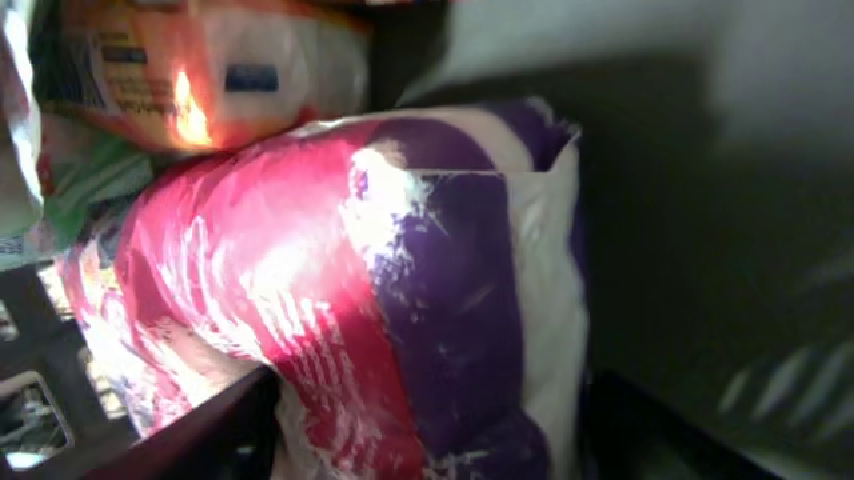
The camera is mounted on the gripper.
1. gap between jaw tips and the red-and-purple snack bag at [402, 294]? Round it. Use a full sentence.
Right now, the red-and-purple snack bag at [402, 294] is 0.04 m from the gripper tips.
